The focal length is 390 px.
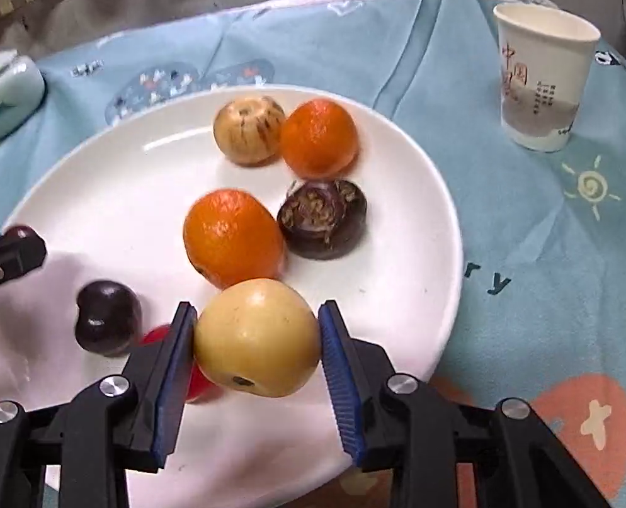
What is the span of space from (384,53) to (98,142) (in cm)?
25.5

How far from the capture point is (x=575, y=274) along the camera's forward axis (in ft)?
0.53

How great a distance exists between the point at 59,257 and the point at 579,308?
0.948 ft

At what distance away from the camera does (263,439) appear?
136 millimetres

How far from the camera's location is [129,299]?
15.8 cm

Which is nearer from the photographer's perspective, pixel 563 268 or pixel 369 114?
pixel 563 268

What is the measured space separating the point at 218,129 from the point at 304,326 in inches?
6.29

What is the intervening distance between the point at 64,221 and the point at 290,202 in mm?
154

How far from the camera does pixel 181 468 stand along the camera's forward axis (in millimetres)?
128

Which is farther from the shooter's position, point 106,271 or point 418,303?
point 106,271

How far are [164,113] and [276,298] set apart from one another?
0.649 ft

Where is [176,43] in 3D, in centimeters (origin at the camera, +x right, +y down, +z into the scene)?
(-15.1, -23.8, 37.3)

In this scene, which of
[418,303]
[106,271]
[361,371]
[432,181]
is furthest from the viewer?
[106,271]

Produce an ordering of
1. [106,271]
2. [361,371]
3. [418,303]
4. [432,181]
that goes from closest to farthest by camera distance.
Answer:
[361,371] < [418,303] < [432,181] < [106,271]

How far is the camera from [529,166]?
0.21m

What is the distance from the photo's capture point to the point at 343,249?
18.6cm

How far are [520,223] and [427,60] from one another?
0.625ft

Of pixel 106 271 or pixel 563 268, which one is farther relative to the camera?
pixel 106 271

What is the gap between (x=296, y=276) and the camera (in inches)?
7.25

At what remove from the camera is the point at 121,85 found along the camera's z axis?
1.121ft

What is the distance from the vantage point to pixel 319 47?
32.6cm

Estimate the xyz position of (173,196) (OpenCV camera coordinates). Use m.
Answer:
(-0.087, -0.036, 0.229)

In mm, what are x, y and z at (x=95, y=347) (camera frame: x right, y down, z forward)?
(-96, 45, 151)
